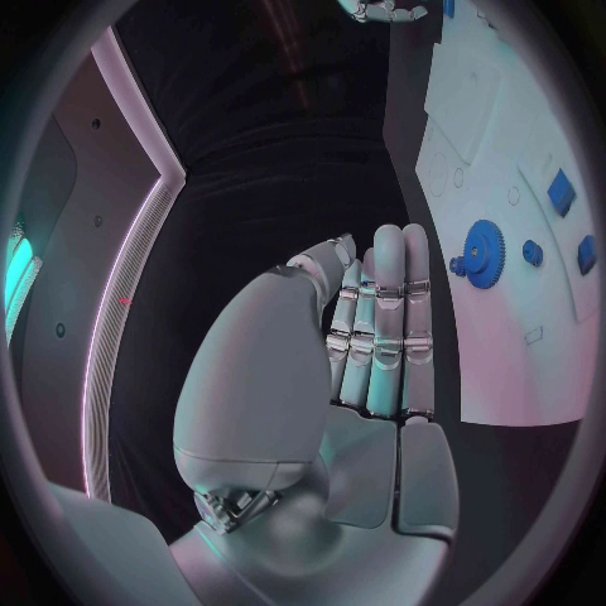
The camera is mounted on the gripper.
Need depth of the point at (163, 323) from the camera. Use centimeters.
73.7 cm
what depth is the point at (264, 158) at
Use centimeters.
103.7 cm
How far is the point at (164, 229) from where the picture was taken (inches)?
43.1 in
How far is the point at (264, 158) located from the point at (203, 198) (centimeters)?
52.7 cm
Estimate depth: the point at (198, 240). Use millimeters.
913 mm
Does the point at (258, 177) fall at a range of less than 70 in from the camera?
Yes
